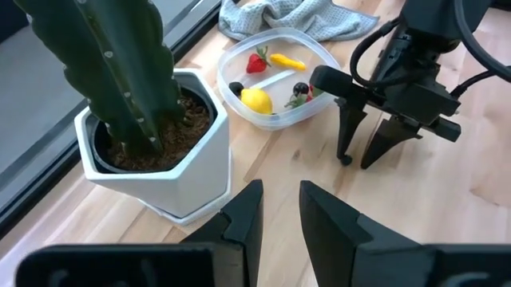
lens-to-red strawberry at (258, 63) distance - 459 millimeters
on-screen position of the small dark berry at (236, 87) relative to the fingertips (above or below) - Above
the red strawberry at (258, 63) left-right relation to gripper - Left
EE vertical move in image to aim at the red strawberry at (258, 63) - Up
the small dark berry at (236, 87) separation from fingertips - 336 millimeters
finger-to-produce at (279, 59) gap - 398 millimeters
